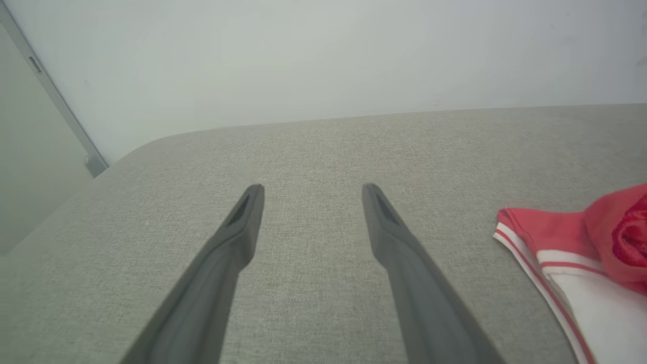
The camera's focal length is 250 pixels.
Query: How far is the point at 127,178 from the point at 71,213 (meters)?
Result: Somewhere around 0.076 m.
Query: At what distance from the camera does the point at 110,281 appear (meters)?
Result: 0.204 m or so.
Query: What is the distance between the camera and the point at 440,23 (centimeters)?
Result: The depth is 50.7 cm.
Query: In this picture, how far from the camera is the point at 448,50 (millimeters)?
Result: Approximately 536 mm.
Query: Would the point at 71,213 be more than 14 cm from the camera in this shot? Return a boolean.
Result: True
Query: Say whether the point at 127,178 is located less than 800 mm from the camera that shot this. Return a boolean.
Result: True
